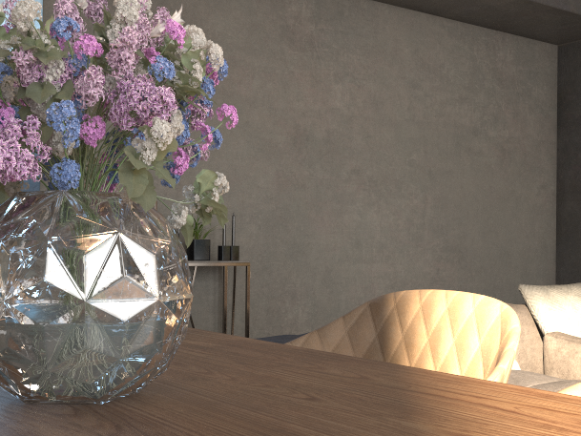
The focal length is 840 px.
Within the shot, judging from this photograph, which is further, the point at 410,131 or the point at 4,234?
the point at 410,131

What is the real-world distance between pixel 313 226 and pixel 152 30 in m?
5.18

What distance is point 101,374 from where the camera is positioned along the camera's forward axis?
739 mm

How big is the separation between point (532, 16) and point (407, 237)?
2.02 meters

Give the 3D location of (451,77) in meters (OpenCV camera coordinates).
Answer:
(1.30, -1.13, 6.75)

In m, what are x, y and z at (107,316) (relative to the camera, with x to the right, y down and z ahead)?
(-0.16, 0.08, 0.72)

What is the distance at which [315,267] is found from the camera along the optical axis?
594 centimetres

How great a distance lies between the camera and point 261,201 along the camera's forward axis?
18.7ft

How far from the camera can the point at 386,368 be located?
100cm

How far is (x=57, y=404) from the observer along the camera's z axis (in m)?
0.77

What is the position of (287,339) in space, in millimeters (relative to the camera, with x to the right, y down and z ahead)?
(-10, 438, 3041)

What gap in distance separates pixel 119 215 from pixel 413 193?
584cm

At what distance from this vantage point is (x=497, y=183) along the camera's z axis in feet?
23.1

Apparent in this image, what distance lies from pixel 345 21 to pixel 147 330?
5.63 meters

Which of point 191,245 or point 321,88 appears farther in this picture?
point 321,88

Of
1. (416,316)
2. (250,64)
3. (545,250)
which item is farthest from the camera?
(545,250)

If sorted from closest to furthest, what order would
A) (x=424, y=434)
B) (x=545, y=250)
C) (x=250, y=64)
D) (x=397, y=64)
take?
(x=424, y=434)
(x=250, y=64)
(x=397, y=64)
(x=545, y=250)

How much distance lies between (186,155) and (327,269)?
205 inches

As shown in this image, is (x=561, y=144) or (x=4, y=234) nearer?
(x=4, y=234)

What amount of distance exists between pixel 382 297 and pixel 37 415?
1029 mm

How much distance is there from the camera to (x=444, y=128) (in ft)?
21.9

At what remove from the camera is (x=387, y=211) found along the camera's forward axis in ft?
20.8

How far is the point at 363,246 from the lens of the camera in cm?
620
